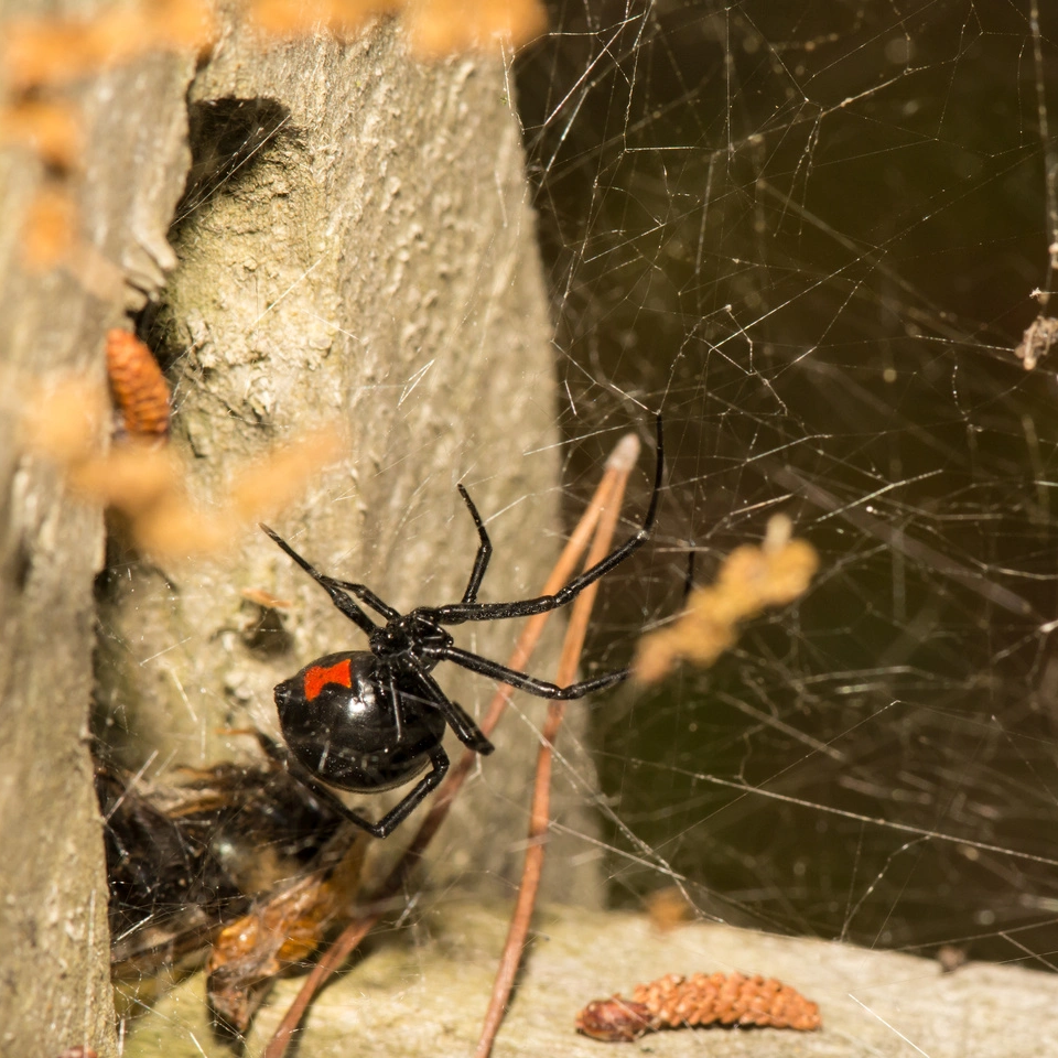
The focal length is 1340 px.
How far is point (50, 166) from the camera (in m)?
0.053
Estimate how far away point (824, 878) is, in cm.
12.0
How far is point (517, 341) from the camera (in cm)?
9.9
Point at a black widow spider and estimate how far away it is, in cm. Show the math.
Location: (398, 682)
Edge pixels: (300, 765), (661, 476)
Span in pixels = sqrt((661 - 300)**2 + (765 - 476)**2) = 462 px
Real span ~ 2.8 cm
Depth = focal length * real span / span in pixels = 1340 * 2.8 / 462 = 8.1 cm
